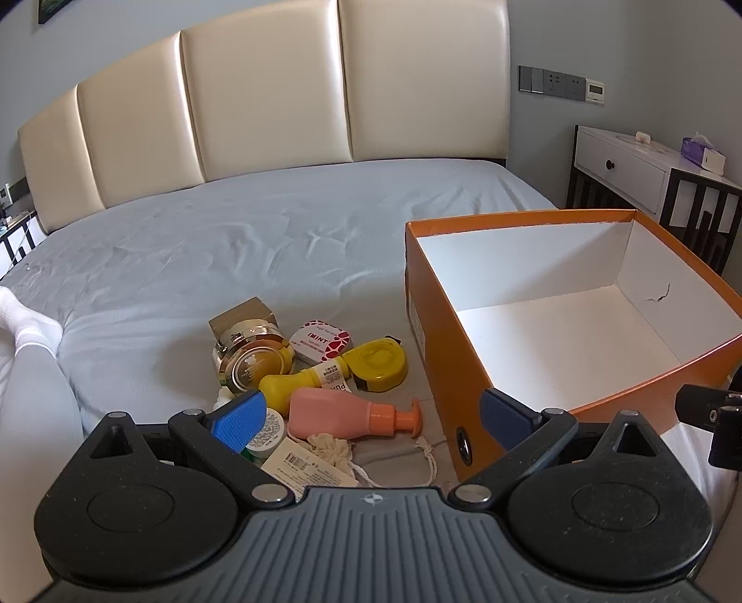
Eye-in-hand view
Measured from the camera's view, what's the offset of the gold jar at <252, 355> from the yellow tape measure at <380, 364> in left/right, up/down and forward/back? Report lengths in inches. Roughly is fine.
Left by 4in, then up by 0in, then back by 1in
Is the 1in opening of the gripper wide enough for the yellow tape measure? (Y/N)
N
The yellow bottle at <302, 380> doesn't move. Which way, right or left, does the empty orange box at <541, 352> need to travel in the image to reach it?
Left
